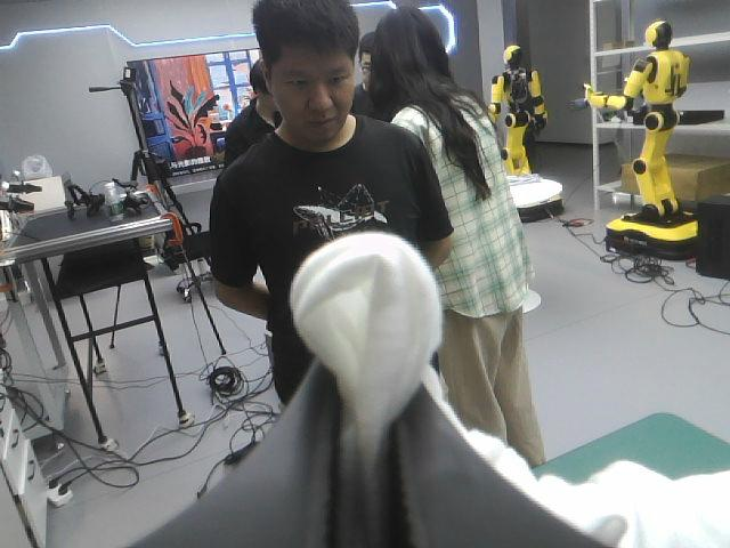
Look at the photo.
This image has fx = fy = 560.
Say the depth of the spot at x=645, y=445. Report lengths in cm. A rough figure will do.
It's 95 cm away.
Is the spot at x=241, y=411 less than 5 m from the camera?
yep
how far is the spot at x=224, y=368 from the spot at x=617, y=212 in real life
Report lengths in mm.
The distance is about 3831 mm.
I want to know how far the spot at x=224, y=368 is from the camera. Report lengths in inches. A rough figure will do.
Estimated at 124 in.
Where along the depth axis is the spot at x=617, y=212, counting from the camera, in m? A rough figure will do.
Depth: 5.18 m.
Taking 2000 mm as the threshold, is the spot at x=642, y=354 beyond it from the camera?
yep
